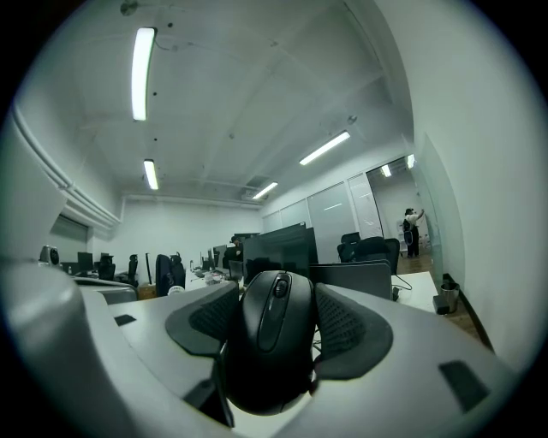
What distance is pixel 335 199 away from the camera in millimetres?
3396

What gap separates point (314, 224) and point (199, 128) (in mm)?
4044

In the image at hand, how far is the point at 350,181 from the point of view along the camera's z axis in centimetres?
304.2

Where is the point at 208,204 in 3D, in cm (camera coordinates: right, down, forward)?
(-272.6, -63.9, 489.8)

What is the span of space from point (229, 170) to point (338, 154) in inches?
141.25

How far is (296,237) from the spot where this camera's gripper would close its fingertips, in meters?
0.629

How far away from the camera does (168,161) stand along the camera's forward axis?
299.0 cm

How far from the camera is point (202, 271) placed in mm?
2634

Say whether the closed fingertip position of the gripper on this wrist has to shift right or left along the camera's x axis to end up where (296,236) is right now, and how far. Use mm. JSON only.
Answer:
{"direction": "right", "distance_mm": 125}

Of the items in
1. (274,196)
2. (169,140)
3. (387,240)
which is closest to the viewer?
(387,240)

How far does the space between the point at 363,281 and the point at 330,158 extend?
3.839 m

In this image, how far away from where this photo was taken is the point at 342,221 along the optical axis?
3.245 metres

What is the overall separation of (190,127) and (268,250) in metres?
3.301

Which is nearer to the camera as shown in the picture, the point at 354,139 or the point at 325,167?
the point at 354,139

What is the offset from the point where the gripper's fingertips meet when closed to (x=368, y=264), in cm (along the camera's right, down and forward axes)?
(40.8, 14.2, 36.8)

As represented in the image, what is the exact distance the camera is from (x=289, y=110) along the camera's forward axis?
241.6cm

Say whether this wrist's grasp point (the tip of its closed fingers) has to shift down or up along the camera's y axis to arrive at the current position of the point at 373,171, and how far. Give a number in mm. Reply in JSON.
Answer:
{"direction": "up", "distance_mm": 1246}

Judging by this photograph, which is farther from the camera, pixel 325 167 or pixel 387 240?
pixel 325 167

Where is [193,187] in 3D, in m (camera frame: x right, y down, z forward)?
(-3.252, -1.262, 4.530)

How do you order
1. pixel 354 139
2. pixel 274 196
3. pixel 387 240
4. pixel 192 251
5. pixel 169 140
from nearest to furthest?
pixel 387 240 < pixel 169 140 < pixel 354 139 < pixel 192 251 < pixel 274 196

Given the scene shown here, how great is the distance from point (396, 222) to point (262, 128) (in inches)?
155.57

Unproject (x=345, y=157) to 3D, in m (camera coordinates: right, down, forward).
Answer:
(1.916, -1.704, 3.114)

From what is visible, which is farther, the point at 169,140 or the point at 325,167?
the point at 325,167

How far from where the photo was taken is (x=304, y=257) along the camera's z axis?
66.8 centimetres

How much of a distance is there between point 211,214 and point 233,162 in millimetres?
2305

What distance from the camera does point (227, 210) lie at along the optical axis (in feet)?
17.782

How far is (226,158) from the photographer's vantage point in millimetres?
3683
